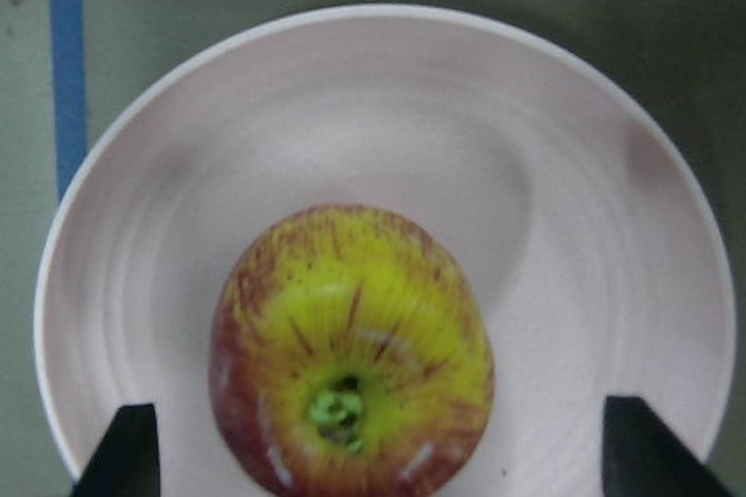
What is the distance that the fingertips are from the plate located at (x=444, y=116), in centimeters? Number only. 8.9
